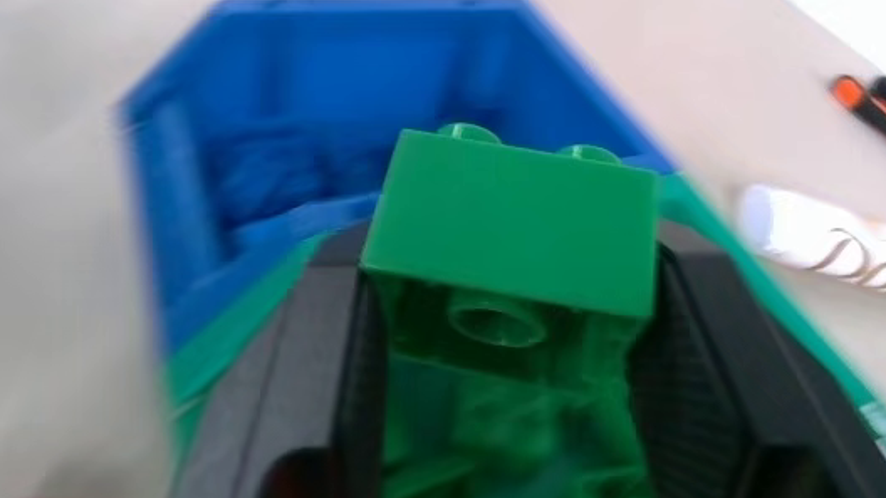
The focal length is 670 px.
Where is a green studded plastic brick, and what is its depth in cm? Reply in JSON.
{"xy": [509, 222], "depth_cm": 7.6}
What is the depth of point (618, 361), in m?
0.080
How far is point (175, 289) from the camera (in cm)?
18.6
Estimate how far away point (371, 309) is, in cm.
7.0
